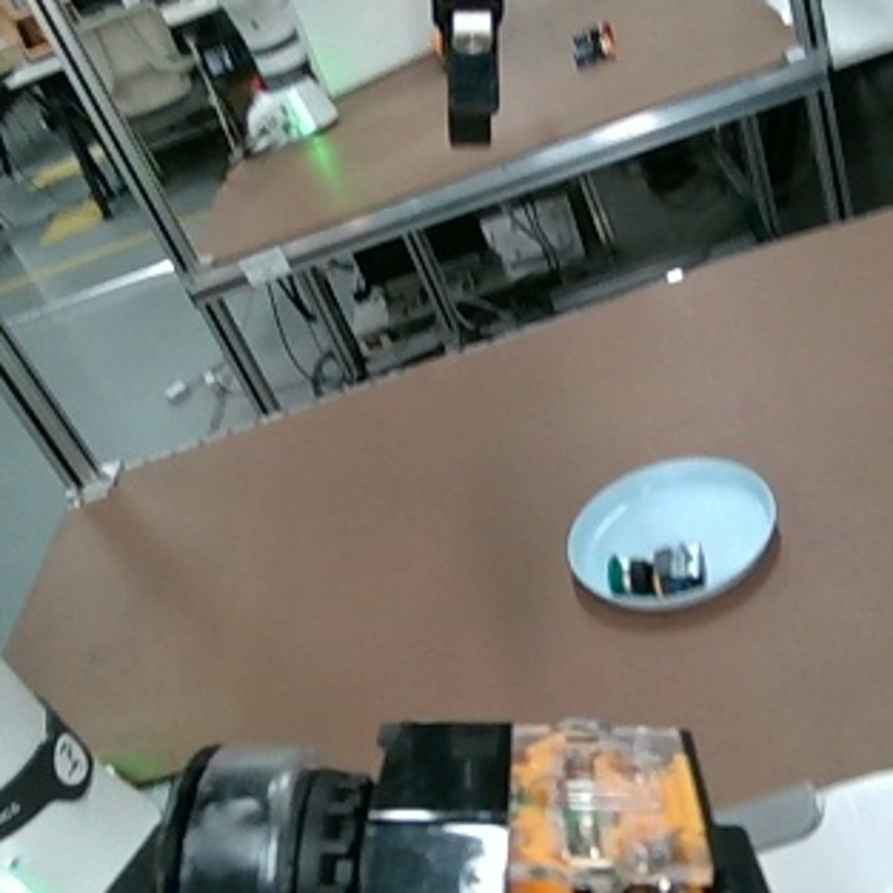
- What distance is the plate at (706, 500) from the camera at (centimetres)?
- 99.6 centimetres.
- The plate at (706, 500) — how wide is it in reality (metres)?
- The plate at (706, 500): about 0.182 metres.
